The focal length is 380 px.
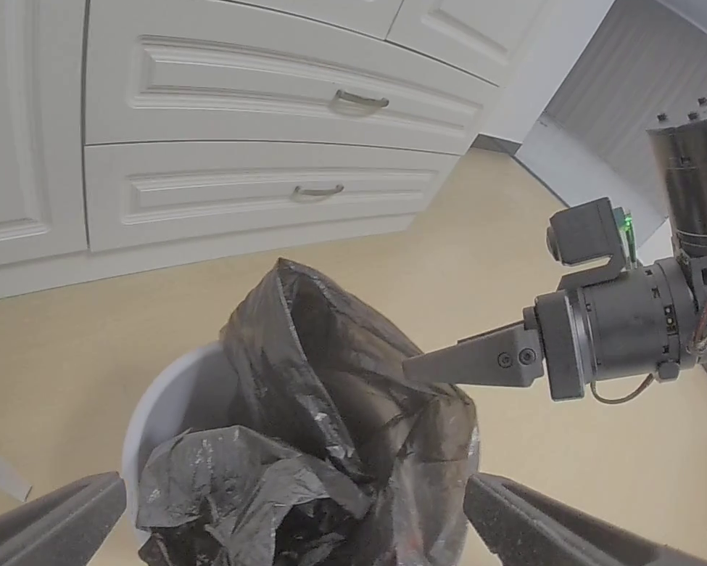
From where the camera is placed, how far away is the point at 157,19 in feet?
1.003

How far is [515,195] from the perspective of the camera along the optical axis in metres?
1.755

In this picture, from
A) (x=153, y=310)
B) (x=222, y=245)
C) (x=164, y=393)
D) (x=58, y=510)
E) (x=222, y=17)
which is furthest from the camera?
(x=222, y=245)

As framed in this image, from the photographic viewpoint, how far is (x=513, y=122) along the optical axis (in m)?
2.022

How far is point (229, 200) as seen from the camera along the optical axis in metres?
0.574

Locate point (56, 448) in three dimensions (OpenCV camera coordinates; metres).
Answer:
(-0.367, 0.209, 0.354)

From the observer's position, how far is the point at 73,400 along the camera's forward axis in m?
0.402

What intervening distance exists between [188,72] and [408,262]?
68.8cm

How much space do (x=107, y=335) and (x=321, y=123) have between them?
18.24 inches

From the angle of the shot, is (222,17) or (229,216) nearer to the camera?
(222,17)

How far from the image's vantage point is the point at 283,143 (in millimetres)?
548

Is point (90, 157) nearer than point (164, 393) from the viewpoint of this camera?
No

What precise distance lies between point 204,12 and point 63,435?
1.758 ft

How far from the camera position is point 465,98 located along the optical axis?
71.2 cm

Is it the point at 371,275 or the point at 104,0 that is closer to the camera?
the point at 104,0

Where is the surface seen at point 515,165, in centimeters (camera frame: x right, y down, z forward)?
(98.2, -69.8, 216.2)

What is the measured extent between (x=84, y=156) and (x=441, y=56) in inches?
22.46

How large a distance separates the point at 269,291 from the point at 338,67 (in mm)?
408

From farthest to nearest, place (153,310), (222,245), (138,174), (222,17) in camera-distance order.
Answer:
1. (222,245)
2. (153,310)
3. (138,174)
4. (222,17)

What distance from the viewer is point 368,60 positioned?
0.511m

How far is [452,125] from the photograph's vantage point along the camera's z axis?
0.759 metres

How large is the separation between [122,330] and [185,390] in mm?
305

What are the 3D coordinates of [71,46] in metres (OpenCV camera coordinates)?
(-0.268, -0.241, 0.269)
